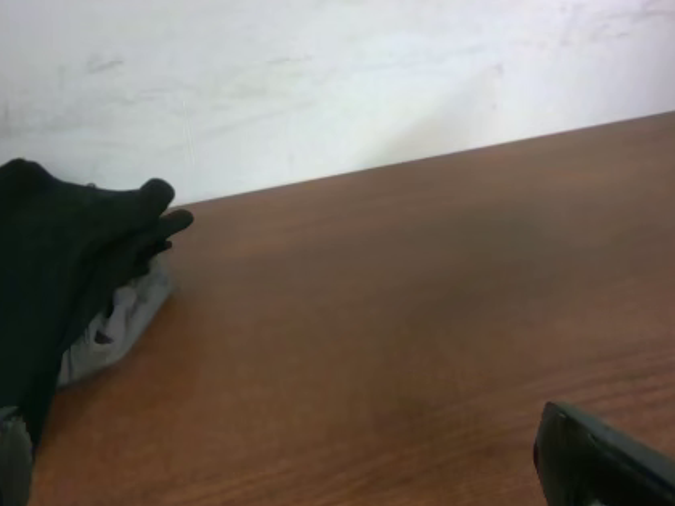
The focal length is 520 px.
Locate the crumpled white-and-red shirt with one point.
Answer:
Crumpled white-and-red shirt not visible
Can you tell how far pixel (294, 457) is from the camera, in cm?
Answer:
29.8
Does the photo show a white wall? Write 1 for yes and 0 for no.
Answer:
1
